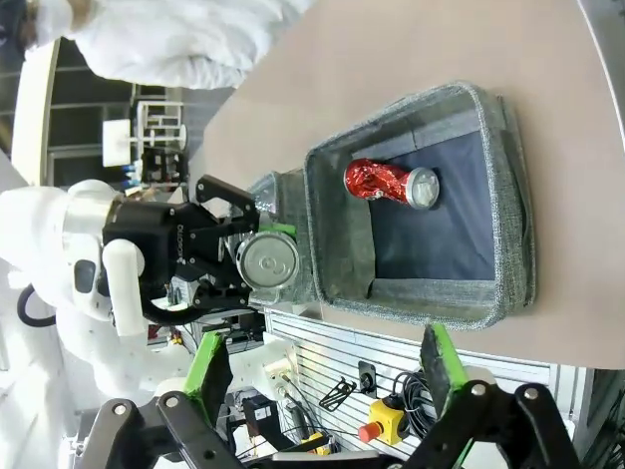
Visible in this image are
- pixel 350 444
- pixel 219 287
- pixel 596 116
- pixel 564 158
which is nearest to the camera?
pixel 596 116

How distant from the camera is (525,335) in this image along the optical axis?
32.3 cm

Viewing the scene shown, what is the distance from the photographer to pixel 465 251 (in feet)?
1.249

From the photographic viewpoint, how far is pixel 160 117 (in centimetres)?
514.8

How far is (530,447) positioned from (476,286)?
31.9 cm

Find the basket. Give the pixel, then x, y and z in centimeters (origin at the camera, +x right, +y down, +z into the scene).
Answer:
[506, 194], at (16.8, -3.6, 28.2)

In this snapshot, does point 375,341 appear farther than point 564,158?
Yes

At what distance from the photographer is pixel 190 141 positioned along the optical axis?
5194 millimetres

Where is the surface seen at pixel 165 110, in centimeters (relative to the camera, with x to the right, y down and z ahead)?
(-231.9, -197.0, 520.5)

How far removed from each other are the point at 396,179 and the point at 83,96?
246.95 inches

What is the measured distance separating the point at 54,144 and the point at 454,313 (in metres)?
6.244

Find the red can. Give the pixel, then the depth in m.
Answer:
(390, 183), 0.417 m

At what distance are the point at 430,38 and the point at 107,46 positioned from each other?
90.1 cm

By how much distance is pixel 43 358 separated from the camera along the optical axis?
353.1 cm

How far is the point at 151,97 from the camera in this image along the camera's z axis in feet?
16.752

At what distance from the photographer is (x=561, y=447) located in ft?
0.209

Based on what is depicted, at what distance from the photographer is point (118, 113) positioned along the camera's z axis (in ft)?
16.971

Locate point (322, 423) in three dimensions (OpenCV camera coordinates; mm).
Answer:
(28, 545, 951)

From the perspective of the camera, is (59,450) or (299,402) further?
(59,450)

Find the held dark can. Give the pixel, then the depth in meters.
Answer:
[267,264], 0.337 meters
